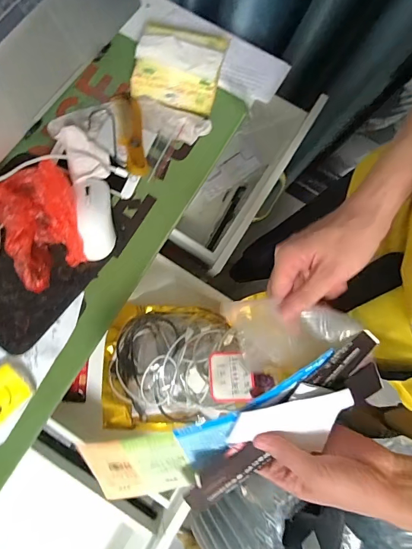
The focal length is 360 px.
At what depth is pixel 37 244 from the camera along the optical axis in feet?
1.54

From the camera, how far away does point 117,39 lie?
0.55 metres

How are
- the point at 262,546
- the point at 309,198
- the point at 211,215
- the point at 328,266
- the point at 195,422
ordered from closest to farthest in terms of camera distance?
1. the point at 328,266
2. the point at 262,546
3. the point at 195,422
4. the point at 211,215
5. the point at 309,198

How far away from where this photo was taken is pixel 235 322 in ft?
1.81

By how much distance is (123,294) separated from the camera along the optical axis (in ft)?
1.64

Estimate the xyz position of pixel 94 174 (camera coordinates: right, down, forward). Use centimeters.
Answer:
(-16.1, -14.3, 49.3)

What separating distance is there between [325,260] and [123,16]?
517 millimetres

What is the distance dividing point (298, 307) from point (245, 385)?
0.674 feet

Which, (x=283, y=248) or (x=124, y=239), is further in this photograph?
(x=124, y=239)

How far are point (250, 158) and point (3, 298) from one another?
45.2 centimetres

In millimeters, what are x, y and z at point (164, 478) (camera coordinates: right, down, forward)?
(-42, 189, 342)

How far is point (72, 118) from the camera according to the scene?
52.4 cm

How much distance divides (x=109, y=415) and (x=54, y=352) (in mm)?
151

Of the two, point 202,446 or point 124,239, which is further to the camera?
point 124,239

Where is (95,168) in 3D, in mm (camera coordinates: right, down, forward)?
(-158, -151, 493)

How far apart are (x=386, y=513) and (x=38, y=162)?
502 millimetres

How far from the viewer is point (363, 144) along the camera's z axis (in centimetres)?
121.9

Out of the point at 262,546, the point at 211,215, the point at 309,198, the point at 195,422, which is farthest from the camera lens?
the point at 309,198

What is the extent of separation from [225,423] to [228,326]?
0.790ft

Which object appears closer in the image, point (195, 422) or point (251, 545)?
point (251, 545)

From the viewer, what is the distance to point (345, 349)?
336 mm

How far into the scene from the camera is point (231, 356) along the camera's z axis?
0.52m

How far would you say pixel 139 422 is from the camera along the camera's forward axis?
0.55 metres
